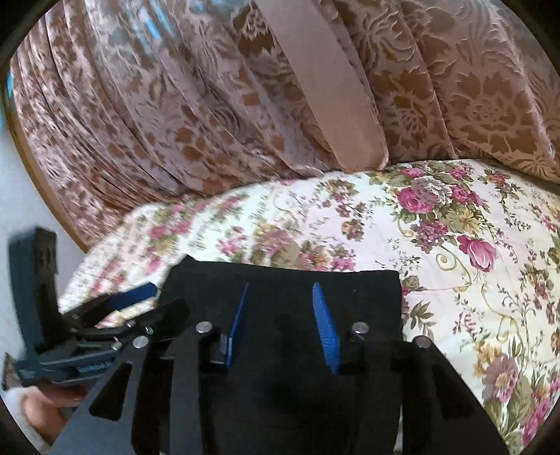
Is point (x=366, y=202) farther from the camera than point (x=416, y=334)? yep
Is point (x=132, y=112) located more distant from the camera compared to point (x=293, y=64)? yep
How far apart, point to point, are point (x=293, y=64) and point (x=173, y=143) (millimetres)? approximately 316 millimeters
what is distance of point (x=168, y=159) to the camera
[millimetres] approximately 458 millimeters
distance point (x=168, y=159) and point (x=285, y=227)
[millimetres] approximately 350 millimeters
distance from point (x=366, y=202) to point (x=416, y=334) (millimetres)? approximately 220 millimeters
